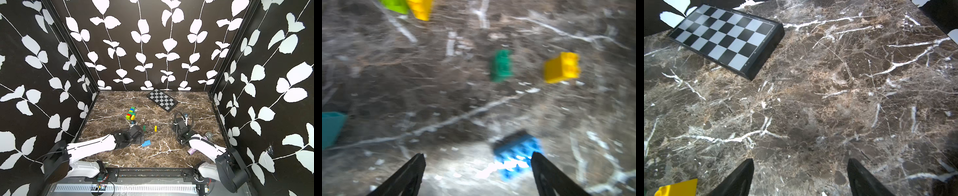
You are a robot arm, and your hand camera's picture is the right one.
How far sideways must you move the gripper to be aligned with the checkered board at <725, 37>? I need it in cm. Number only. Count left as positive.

17

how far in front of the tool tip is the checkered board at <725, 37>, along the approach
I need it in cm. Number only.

23

